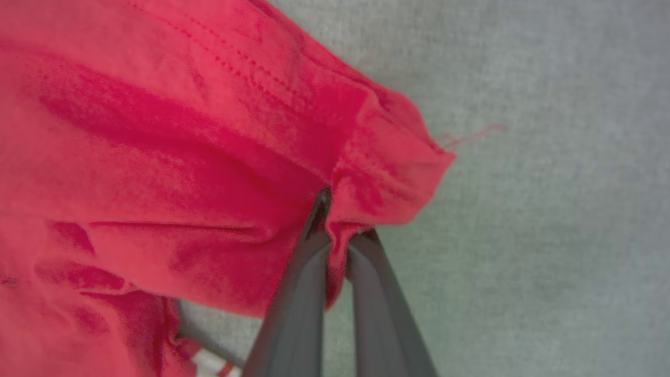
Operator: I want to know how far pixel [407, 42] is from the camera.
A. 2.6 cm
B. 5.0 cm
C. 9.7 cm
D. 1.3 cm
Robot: C. 9.7 cm
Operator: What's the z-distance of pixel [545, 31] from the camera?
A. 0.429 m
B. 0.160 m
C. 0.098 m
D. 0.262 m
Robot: C. 0.098 m
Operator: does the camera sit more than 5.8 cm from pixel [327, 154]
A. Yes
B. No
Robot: A. Yes
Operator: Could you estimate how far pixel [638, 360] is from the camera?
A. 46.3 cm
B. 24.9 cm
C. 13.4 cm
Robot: C. 13.4 cm
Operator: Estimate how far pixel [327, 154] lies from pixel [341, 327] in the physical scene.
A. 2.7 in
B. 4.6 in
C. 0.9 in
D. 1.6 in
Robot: A. 2.7 in
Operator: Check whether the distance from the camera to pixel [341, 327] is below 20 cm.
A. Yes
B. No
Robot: A. Yes
